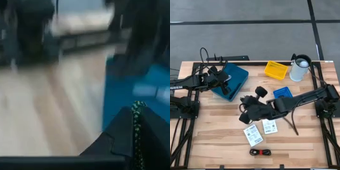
* **the surface at <142, 110> camera distance (m):** 0.098
* **closest between the surface at <142, 11> and the surface at <153, 108>:** surface at <142, 11>
* **Euclidean distance the surface at <142, 110> to the surface at <136, 33> (m):** 0.182
* **the surface at <82, 3> vs the surface at <136, 33> nearer camera:** surface at <136, 33>
* **range to the surface at <17, 69> (m):** 0.488
